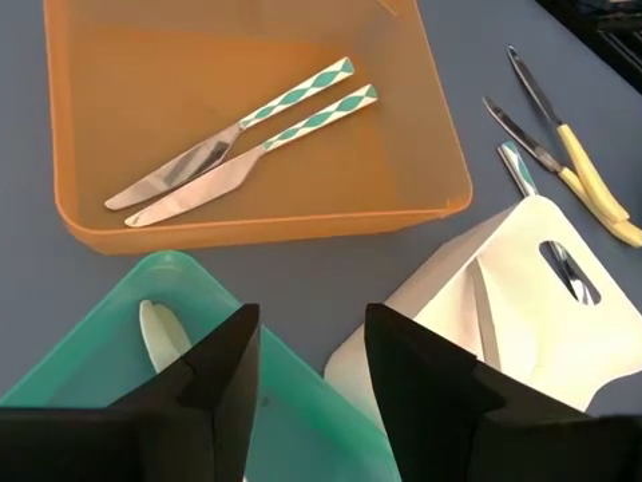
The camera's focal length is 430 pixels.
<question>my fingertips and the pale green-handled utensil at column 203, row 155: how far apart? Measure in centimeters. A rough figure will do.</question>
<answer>Something like 21 cm.</answer>
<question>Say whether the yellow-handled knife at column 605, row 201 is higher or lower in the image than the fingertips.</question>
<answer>In the image, the yellow-handled knife at column 605, row 201 appears higher than the fingertips.</answer>
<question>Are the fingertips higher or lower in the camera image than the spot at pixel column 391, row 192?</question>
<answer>In the camera image, the fingertips appear lower than the spot at pixel column 391, row 192.</answer>
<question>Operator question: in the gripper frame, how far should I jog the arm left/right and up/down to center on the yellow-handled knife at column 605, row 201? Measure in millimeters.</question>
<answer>Go 312 mm right and 46 mm down.</answer>
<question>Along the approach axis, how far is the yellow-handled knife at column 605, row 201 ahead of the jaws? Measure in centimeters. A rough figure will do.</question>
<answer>About 31 cm along the axis.</answer>
